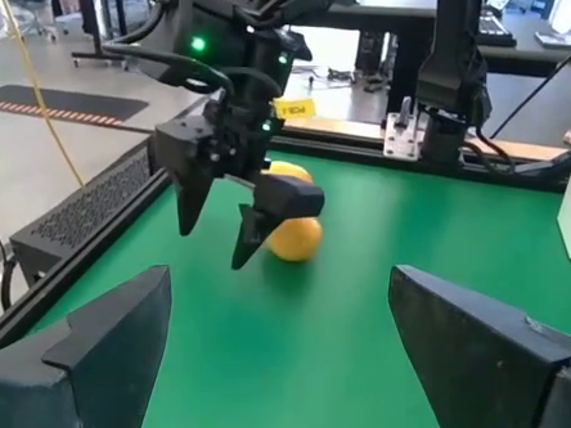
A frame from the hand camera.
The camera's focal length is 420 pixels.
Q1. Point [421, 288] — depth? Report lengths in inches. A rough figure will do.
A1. About 4 in.

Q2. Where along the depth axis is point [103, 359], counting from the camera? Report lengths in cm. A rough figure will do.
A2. About 6 cm.

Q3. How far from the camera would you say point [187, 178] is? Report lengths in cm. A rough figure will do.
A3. About 41 cm.

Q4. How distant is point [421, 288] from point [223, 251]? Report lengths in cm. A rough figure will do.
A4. About 38 cm.

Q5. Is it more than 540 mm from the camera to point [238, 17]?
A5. No.

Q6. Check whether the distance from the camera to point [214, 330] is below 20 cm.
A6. No.

